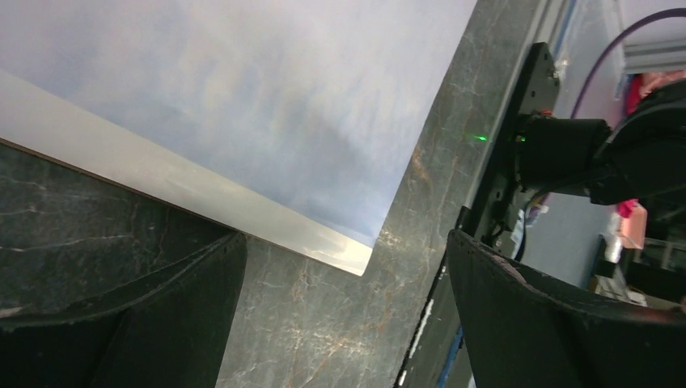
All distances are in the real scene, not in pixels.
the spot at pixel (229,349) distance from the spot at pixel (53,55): 5 inches.
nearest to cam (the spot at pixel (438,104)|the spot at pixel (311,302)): The spot at pixel (311,302).
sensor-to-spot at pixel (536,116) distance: 12 inches.
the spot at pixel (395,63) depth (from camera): 8 inches.
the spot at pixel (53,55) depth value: 4 inches.
